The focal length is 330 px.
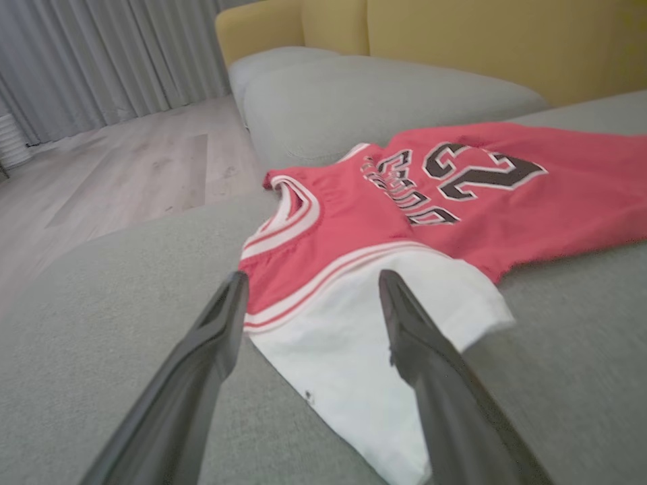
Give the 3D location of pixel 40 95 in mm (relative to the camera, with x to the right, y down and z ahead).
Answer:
(-2580, -1342, 2874)

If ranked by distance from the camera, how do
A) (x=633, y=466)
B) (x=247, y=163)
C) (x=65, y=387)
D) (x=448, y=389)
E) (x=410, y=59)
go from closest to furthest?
1. (x=448, y=389)
2. (x=633, y=466)
3. (x=65, y=387)
4. (x=410, y=59)
5. (x=247, y=163)

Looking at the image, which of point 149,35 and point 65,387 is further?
point 149,35

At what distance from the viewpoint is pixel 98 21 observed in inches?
108.56

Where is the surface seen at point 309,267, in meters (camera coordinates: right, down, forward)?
(-0.011, 0.018, 0.243)

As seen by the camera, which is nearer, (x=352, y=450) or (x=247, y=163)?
(x=352, y=450)

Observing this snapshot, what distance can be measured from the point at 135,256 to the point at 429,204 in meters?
0.298

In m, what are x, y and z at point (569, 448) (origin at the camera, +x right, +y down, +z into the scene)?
(0.112, 0.094, 0.143)

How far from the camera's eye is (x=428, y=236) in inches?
9.90

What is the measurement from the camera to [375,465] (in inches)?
5.81

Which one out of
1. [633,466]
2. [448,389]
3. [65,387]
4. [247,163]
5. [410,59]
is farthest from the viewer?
[247,163]

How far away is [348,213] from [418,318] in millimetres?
214

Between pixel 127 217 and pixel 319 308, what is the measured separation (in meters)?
1.395

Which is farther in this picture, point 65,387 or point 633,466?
point 65,387

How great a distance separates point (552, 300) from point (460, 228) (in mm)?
76

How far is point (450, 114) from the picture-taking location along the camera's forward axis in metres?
0.634

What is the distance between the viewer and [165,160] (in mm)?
1873

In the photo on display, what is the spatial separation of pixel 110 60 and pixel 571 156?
373.4cm

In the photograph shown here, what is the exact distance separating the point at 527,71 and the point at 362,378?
862 mm

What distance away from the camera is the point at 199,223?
0.369 meters

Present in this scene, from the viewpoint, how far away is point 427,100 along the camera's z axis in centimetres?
67.6

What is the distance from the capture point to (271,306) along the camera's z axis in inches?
8.73

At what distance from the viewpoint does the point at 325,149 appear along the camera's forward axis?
60.5 cm
